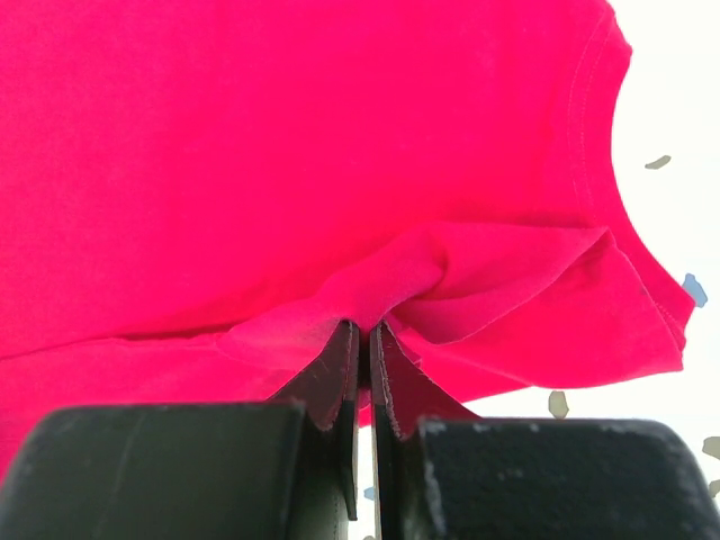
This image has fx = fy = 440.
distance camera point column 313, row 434 I'd estimate 1.7 in.
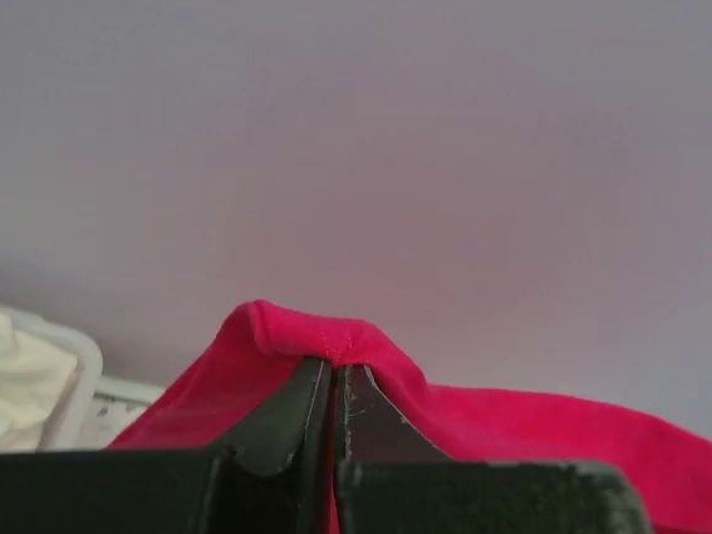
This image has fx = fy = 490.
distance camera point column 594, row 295 I'd estimate 18.2 in.
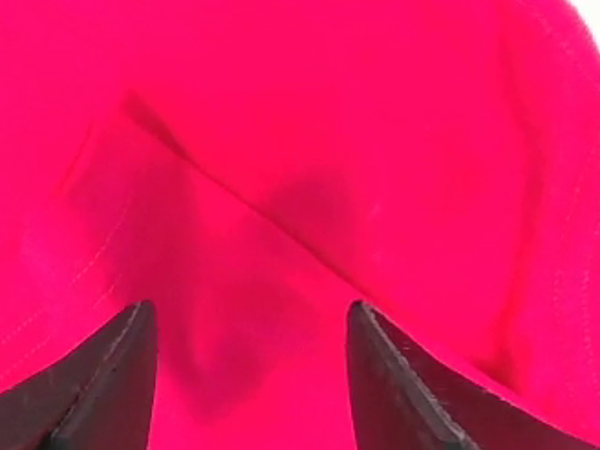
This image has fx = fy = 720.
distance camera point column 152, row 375 I'd estimate 5.7 in.
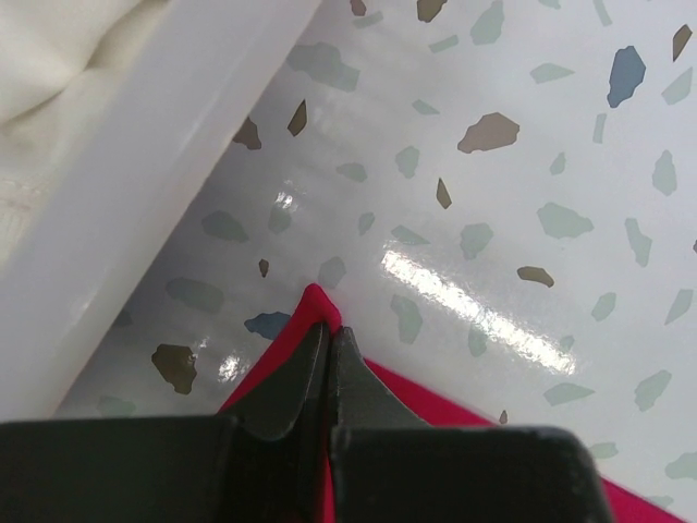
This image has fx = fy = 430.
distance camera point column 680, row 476 I'd estimate 6.3 in.
